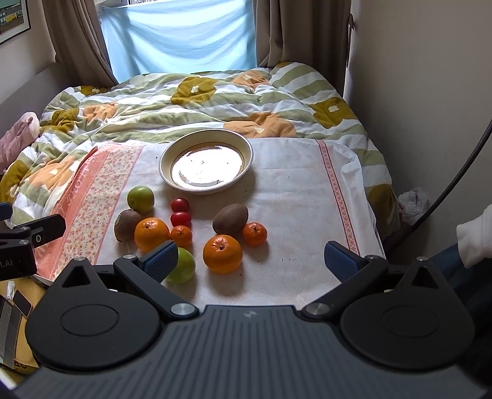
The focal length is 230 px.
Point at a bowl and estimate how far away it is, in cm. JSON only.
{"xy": [205, 161], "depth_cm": 50.1}
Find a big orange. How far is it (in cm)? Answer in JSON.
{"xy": [223, 251], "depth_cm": 31.5}
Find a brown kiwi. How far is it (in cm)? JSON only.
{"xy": [229, 222], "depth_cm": 36.0}
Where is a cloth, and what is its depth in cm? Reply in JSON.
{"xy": [308, 32], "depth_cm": 111.6}
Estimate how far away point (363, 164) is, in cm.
70.6
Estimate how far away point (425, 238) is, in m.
0.700
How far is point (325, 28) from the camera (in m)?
1.128
